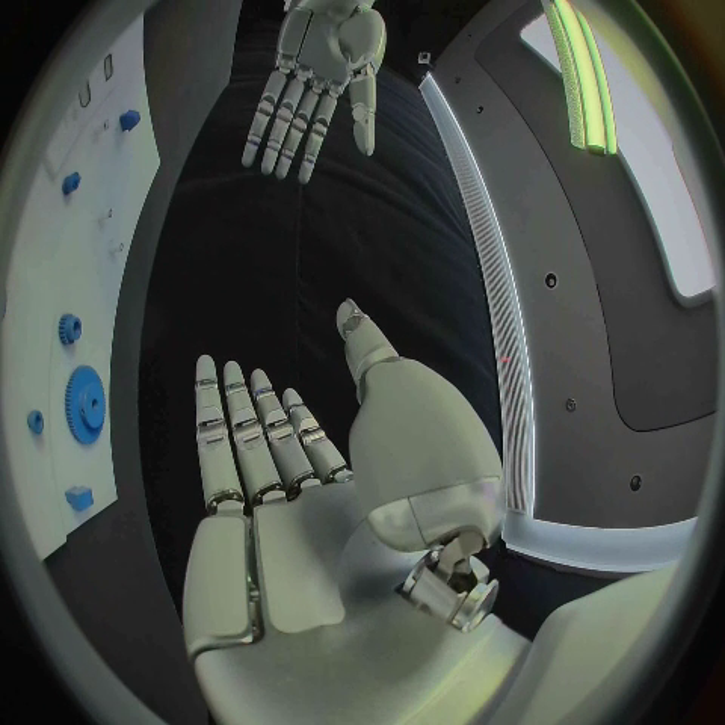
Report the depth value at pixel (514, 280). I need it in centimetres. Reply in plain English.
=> The camera's distance to pixel (514, 280) comes out to 99.9 cm.
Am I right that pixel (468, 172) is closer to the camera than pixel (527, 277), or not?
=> No.
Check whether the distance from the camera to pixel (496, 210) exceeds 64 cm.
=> Yes.
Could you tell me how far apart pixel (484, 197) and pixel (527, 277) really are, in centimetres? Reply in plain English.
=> The straight-line distance between pixel (484, 197) and pixel (527, 277) is 59.3 cm.
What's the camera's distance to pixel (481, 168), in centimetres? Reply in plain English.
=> The distance between the lens and pixel (481, 168) is 111.2 cm.
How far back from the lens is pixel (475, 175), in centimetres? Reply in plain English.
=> The camera is separated from pixel (475, 175) by 115.9 cm.
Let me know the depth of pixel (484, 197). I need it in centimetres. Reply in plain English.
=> From the look of it, pixel (484, 197) is 111.9 cm from the camera.
